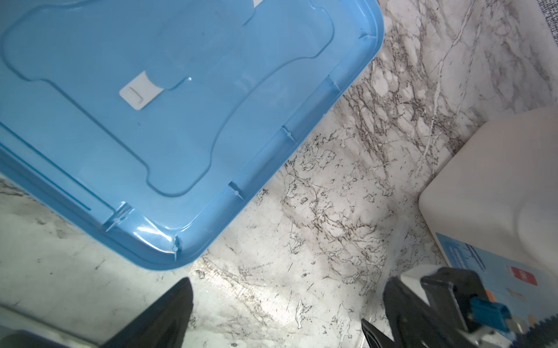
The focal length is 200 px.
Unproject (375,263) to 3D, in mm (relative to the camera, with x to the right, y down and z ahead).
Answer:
(115, 103, 252)

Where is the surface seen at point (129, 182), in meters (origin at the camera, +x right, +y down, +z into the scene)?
(-0.132, 0.003, 0.162)

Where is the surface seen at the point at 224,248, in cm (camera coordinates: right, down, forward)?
(-6.2, 6.6, 19.4)

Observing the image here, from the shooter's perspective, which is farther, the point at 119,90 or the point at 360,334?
the point at 360,334

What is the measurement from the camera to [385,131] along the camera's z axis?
0.810 feet

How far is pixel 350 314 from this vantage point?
0.244 metres

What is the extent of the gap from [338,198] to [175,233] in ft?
0.565

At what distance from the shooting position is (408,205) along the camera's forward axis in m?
0.266

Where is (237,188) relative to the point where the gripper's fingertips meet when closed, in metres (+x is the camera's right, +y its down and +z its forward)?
(-0.047, -0.042, 0.094)

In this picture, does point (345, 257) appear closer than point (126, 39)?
No

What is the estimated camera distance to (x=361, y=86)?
0.765 feet

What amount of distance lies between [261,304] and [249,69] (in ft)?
0.737

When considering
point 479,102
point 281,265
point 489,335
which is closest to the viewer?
point 489,335

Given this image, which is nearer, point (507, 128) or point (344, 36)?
point (344, 36)

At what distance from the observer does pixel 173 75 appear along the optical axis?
0.167 metres

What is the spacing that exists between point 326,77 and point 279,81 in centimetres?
5.4

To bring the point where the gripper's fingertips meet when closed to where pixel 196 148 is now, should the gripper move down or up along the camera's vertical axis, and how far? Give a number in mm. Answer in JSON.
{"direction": "up", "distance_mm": 77}

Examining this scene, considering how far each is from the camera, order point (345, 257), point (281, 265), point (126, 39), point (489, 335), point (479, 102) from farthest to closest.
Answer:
point (479, 102), point (345, 257), point (281, 265), point (126, 39), point (489, 335)

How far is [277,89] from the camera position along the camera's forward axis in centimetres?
19.6

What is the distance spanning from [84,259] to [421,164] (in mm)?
377

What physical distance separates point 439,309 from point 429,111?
0.761 ft

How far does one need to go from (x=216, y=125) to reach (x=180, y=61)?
0.057 meters

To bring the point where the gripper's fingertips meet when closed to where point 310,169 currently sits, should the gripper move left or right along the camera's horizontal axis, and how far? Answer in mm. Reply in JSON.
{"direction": "right", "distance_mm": 28}

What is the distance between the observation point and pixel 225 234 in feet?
0.634

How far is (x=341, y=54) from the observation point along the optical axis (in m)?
0.216

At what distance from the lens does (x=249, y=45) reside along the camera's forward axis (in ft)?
0.608

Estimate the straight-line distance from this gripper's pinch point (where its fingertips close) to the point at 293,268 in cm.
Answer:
13.1
